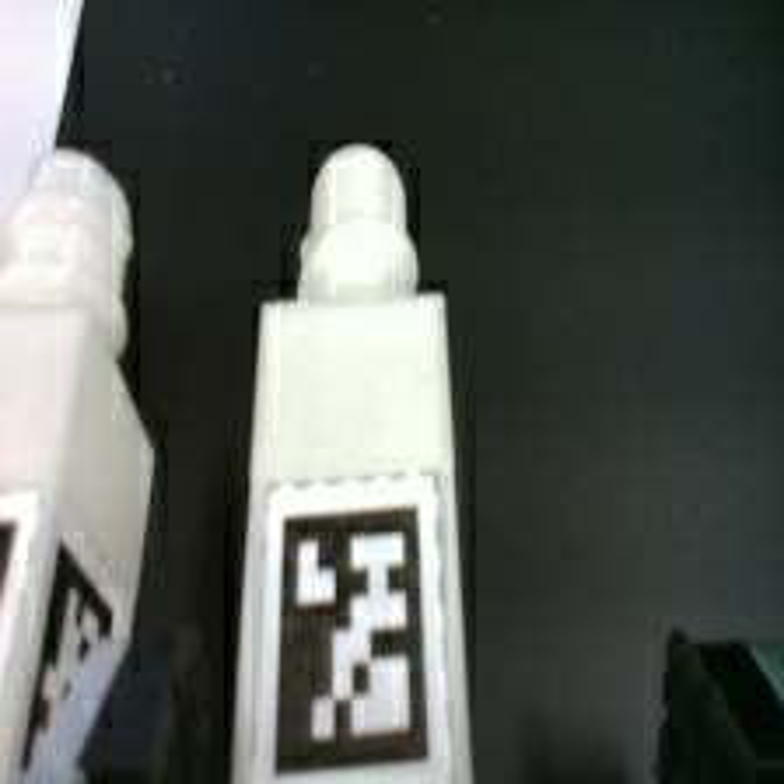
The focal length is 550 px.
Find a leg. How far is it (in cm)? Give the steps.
Position in the image: (351, 491)
Opposite edges: (250, 465), (453, 465)
Size in the image = 453 - 250 = 203 px
Physical size ≈ 3.0 cm
Depth = focal length · physical size / size in the image = 550 · 3.0 / 203 = 8.1 cm
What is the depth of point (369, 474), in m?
0.080
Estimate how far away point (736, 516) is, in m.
0.115
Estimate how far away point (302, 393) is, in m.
0.085
